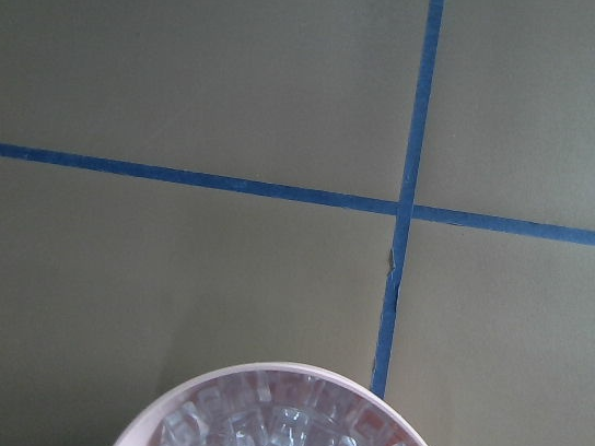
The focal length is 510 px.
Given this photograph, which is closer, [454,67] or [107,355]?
[454,67]

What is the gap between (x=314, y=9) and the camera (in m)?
0.37

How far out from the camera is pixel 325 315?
363mm

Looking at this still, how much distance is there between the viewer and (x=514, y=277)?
34.9cm

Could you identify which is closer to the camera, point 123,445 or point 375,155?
point 123,445

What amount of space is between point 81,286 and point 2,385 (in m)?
0.10

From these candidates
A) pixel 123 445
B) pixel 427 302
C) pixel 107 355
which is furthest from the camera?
pixel 107 355

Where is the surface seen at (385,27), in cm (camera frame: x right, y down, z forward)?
(6.5, -14.4, 36.5)

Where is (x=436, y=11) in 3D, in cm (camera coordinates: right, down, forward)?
(10.2, -15.5, 36.1)

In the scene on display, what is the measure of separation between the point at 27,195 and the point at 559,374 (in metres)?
0.41

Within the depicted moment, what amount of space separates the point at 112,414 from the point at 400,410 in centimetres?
20.9

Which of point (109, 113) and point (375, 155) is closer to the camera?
point (375, 155)

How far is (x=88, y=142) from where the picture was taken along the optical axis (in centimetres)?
38.9

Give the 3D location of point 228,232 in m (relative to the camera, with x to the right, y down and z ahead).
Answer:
(-0.051, 0.007, 0.374)

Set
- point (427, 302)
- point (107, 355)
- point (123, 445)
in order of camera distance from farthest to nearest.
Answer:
point (107, 355) → point (427, 302) → point (123, 445)

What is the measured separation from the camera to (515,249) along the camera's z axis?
1.145 ft

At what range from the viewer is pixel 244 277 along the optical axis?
371 mm

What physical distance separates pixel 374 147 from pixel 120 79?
200 millimetres

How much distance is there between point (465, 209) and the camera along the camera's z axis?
0.35 meters

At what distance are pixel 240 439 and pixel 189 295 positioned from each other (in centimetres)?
11.1

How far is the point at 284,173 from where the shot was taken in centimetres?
37.1

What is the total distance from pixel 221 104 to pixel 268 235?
0.343ft

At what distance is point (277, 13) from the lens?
14.78 inches
